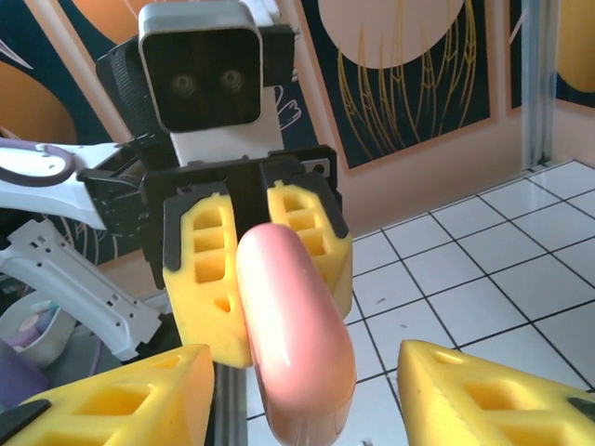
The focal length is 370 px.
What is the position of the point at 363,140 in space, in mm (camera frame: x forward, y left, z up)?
(729, -131, 171)

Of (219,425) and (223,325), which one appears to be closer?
(223,325)

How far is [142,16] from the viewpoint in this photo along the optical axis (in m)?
0.124

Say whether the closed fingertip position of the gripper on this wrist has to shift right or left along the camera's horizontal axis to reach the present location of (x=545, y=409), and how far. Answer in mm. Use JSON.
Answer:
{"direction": "right", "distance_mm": 39}

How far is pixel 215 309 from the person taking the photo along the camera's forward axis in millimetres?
111

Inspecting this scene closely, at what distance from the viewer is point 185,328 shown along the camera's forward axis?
115 mm

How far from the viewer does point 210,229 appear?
0.440 ft

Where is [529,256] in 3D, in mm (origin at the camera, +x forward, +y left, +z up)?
(562, -359, -46)

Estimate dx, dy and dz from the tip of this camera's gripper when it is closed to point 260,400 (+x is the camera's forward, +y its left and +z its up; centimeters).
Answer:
(41.9, 5.3, -21.0)

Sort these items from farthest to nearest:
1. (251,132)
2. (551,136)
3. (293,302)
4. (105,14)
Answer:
(551,136)
(105,14)
(251,132)
(293,302)

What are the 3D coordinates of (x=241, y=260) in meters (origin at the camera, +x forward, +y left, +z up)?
(0.104, 0.016, -0.010)

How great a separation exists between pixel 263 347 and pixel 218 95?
99mm

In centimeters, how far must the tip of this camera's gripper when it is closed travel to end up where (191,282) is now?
4.7

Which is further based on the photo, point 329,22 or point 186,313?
point 329,22

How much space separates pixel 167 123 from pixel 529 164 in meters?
0.872

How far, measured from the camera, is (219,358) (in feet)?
0.368

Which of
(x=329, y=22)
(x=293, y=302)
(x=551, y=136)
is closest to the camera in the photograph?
(x=293, y=302)

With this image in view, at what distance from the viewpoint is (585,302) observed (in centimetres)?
47.4

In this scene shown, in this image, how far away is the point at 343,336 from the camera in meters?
0.083

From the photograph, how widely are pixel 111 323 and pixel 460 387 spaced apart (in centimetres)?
44.8

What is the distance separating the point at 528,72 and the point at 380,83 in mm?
293

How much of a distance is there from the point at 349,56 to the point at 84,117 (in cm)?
47.4

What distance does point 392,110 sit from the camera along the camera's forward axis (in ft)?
2.323

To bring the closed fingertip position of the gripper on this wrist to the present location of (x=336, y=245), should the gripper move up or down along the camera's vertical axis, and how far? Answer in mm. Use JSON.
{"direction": "up", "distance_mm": 28}

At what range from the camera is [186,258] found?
12.4 centimetres

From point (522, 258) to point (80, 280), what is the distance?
617 millimetres

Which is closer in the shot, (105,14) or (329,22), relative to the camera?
(105,14)
